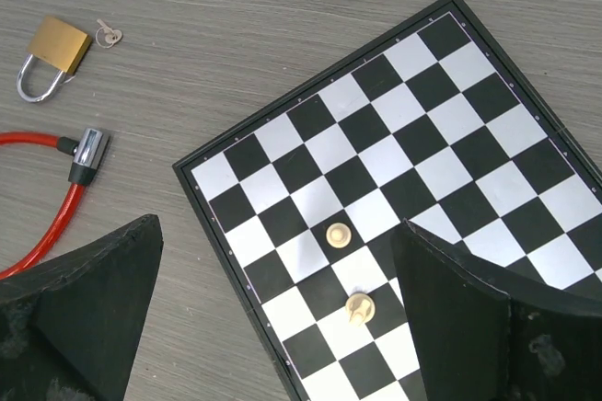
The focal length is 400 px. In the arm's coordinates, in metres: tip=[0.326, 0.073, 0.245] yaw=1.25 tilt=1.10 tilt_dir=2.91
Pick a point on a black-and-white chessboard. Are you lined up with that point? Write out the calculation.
Black-and-white chessboard: pixel (418, 136)
Where the gripper would land, going straight down: (325, 250)
Offset right in the image: about 0.085 m
Offset up in the image: about 0.098 m
Image right, in the arm's axes = (cos(yaw), sin(yaw)) = (cos(1.25), sin(1.25)) = (0.315, 0.949)
Image up, in the arm's axes = (-sin(yaw), cos(yaw)) = (-0.949, 0.315)
Move = offset right * image right + offset up * image up = 0.085 * (0.315, 0.949) + 0.098 * (-0.949, 0.315) = (-0.066, 0.112) m
Target = tip + move = (0.326, 0.073) + (-0.066, 0.112) = (0.260, 0.185) m
Distance to move = sqrt((-0.066)^2 + 0.112^2) = 0.130 m
Lined up (within 0.02 m)? 0.130 >= 0.02, so no
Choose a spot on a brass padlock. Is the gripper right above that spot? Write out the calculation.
Brass padlock: pixel (61, 42)
Where the gripper would land, going straight down: (325, 250)
Offset right in the image: about -0.292 m
Offset up in the image: about 0.233 m
Image right, in the arm's axes = (cos(yaw), sin(yaw)) = (cos(1.25), sin(1.25)) = (0.315, 0.949)
Image up, in the arm's axes = (-sin(yaw), cos(yaw)) = (-0.949, 0.315)
Move = offset right * image right + offset up * image up = -0.292 * (0.315, 0.949) + 0.233 * (-0.949, 0.315) = (-0.313, -0.204) m
Target = tip + move = (0.326, 0.073) + (-0.313, -0.204) = (0.013, -0.131) m
Distance to move = sqrt((-0.313)^2 + (-0.204)^2) = 0.374 m
Lined up (within 0.02 m)? 0.374 >= 0.02, so no
